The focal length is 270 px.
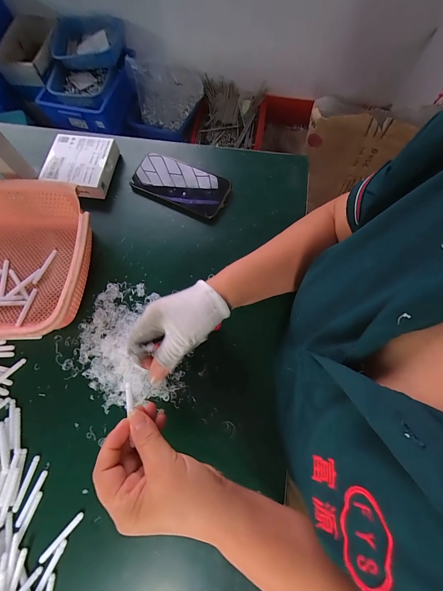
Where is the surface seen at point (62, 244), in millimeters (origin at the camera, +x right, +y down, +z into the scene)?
(-245, -78, 409)

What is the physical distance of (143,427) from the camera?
24.7cm

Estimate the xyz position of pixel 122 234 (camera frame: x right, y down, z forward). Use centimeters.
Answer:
(-15.7, -9.8, 42.4)

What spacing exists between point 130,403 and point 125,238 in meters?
0.262

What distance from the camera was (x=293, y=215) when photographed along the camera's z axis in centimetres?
42.3

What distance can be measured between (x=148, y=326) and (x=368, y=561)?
0.784 ft

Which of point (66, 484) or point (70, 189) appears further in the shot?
point (70, 189)

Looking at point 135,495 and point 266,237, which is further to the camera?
point 266,237

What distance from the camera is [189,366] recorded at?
35.9 centimetres

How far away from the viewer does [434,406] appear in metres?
0.141

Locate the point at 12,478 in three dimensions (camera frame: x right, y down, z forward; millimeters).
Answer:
(-250, 219, 317)

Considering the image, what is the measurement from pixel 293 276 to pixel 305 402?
0.546 feet

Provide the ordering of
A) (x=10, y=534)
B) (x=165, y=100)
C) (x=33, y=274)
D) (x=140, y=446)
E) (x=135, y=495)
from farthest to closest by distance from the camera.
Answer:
(x=165, y=100) > (x=33, y=274) > (x=10, y=534) > (x=140, y=446) > (x=135, y=495)

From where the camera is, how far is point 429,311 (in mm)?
146

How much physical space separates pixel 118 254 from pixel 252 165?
27.1cm

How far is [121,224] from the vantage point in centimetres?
43.0

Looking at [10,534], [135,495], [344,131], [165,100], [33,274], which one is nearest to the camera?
[135,495]

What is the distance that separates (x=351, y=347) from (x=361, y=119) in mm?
753

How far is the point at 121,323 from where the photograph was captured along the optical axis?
1.222 feet

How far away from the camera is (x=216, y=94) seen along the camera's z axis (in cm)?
119.9

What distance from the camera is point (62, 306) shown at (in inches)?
12.35

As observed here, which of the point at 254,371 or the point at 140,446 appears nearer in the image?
the point at 140,446

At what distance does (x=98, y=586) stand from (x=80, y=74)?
1517mm
